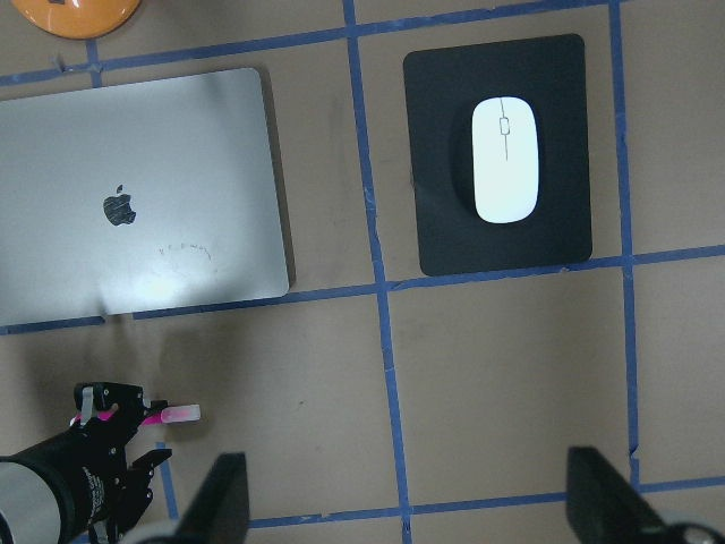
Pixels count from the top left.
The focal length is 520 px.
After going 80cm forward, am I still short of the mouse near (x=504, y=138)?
No.
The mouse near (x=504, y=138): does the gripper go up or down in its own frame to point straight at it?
Up.
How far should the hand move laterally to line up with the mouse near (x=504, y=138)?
0.112m to the right.
